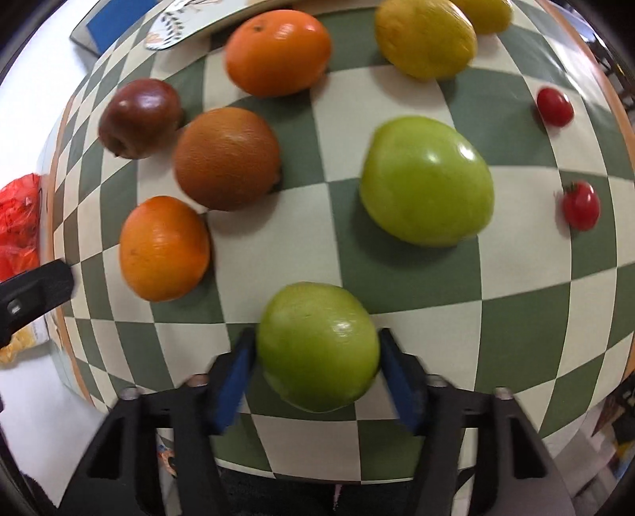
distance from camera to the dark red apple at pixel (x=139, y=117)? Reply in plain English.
Around 10.2 centimetres.
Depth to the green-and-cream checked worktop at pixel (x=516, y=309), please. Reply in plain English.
10.8 centimetres from the camera.
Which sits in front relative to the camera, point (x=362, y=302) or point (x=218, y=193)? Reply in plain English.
Point (x=218, y=193).
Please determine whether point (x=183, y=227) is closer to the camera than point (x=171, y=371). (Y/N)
Y
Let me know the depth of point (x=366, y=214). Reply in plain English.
Maybe 12.5 centimetres.
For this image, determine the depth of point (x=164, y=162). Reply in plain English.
Close to 15.2 centimetres.
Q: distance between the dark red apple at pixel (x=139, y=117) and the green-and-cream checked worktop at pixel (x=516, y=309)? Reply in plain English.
Roughly 26.1 centimetres in a straight line.
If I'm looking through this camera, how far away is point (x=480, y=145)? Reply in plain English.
Roughly 10.4 centimetres.
